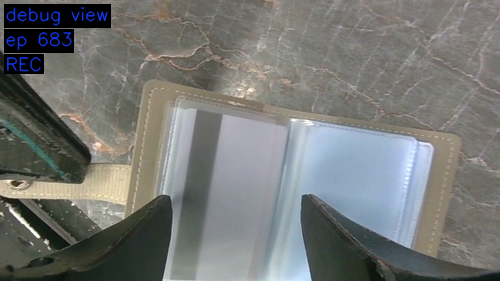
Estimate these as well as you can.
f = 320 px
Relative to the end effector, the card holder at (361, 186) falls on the right.
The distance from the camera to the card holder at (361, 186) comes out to 6.2 inches.
